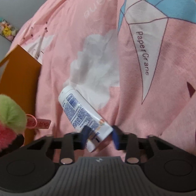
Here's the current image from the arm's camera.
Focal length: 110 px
Q: Which has the larger distance to the camera, the surface at (138, 117) or the box wall at (19, 84)?
A: box wall at (19, 84)
Q: What distance is the white tube at (84, 111) from the camera at (centimeters)?
A: 17.2
Q: Depth reading at the surface at (75, 21) (centimeters)?
A: 20.7
